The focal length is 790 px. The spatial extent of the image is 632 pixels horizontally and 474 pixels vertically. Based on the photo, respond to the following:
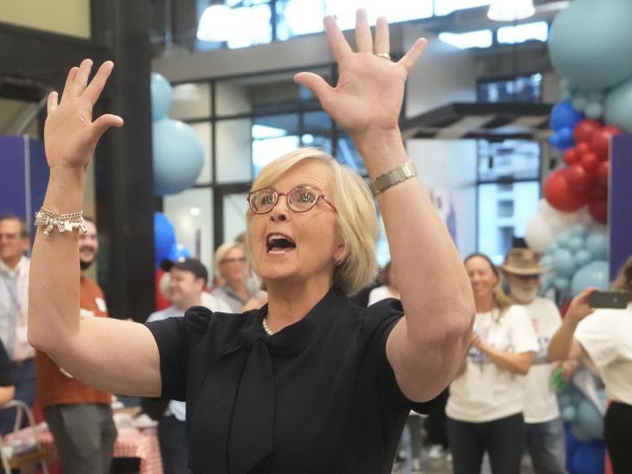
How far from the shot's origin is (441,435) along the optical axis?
242 inches

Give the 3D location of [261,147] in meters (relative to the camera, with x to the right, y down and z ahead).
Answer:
(-0.83, -1.36, 12.02)

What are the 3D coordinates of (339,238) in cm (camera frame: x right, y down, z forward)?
(4, 0, 134)

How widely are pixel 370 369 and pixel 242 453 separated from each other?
0.23 m

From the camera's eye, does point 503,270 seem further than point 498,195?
No

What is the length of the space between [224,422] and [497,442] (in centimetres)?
269

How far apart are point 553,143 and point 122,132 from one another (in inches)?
117

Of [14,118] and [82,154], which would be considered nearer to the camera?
[82,154]

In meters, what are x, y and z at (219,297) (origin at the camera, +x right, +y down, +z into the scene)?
(-0.54, 0.33, 4.40)

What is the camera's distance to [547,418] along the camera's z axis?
4.02 m

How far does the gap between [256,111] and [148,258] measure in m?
6.60

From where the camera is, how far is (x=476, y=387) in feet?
12.0

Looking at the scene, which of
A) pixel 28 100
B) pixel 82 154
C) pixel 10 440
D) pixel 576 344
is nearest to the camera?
pixel 82 154

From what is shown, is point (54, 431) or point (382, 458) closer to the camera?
point (382, 458)

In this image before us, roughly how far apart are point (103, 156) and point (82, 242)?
1.77m

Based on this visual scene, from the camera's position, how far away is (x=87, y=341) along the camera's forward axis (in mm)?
1297

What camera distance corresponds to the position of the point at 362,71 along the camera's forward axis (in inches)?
41.6

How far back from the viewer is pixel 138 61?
18.2ft

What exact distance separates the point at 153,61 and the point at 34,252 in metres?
11.2

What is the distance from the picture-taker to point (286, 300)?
1.35 m

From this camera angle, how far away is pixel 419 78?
10447 mm

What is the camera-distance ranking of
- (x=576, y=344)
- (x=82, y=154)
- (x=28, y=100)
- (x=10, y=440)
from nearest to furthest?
(x=82, y=154), (x=576, y=344), (x=10, y=440), (x=28, y=100)

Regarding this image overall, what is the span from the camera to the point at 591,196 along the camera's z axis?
5.14 metres
